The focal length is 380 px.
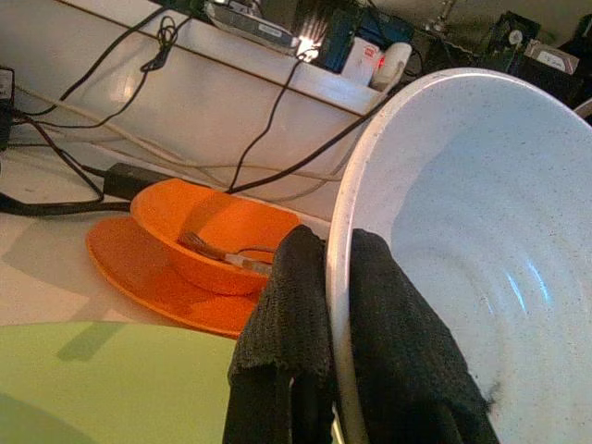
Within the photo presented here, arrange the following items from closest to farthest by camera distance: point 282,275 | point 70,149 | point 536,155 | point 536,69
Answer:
point 282,275 < point 536,155 < point 70,149 < point 536,69

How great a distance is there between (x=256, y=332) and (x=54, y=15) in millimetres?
593

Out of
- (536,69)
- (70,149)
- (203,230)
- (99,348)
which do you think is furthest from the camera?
(536,69)

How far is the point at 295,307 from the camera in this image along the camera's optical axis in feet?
0.205

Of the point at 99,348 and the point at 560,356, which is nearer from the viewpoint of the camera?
the point at 560,356

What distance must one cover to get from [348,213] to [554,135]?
110 mm

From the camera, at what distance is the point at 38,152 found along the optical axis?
502 millimetres

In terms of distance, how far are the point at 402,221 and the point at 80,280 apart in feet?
0.914

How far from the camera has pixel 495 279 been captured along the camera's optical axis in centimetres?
15.9

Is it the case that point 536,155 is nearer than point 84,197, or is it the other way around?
point 536,155

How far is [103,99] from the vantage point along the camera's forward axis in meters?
0.512

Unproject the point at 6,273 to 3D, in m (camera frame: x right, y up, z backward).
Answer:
(-0.226, -0.037, -0.286)

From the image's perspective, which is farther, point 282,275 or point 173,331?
point 173,331

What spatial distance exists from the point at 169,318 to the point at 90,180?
29.2cm

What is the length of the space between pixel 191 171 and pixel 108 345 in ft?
1.071

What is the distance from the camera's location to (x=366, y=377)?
6.1 centimetres

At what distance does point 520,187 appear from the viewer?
15.3 centimetres

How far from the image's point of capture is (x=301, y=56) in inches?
19.79

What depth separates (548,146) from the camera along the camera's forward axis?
0.142m

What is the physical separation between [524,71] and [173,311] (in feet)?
2.223

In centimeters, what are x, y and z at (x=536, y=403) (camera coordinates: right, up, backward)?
(9.0, -6.8, -14.1)

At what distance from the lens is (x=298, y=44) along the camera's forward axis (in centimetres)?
46.1

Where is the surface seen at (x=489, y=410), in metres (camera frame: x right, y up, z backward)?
(0.072, -0.070, -0.140)
